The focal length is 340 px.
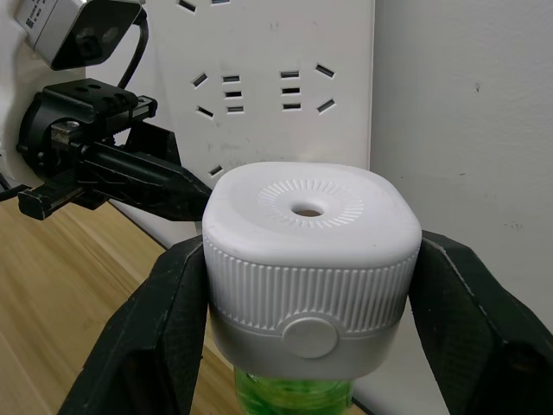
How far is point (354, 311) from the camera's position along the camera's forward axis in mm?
77

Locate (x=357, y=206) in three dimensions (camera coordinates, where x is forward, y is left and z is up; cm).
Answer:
(9.4, -2.2, 0.0)

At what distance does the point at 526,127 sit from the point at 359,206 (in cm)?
11.1

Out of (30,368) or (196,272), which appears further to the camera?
(30,368)

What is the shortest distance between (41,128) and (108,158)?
0.03m

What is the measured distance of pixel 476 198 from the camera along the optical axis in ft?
0.59

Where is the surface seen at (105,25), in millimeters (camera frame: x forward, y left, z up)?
(147, 75, 79)

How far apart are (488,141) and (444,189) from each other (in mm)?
35

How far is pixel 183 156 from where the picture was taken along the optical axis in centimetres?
14.7

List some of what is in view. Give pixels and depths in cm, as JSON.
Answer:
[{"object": "mosquito repellent heater", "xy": [311, 264], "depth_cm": 7.2}]

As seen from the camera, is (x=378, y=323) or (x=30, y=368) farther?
(x=30, y=368)

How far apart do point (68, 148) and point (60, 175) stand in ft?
0.04

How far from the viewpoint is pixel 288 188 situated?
0.10 meters

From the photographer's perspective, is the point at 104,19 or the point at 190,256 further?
the point at 104,19

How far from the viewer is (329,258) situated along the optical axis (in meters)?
0.07

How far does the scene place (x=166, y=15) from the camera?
119 mm

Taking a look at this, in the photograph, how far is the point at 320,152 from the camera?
13.1 centimetres

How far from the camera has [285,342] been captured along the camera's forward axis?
79 millimetres
